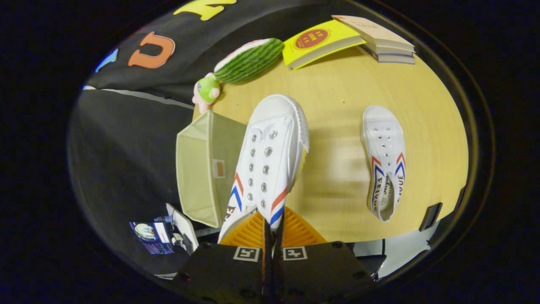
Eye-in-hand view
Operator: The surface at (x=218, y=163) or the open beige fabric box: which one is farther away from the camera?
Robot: open beige fabric box
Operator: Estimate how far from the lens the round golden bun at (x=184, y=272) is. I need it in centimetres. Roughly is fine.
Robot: Not in frame.
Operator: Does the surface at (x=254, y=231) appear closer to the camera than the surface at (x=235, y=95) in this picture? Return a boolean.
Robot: True
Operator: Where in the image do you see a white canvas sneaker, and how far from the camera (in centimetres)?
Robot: (x=270, y=157), 11 cm
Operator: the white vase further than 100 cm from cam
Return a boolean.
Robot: No white vase in view.
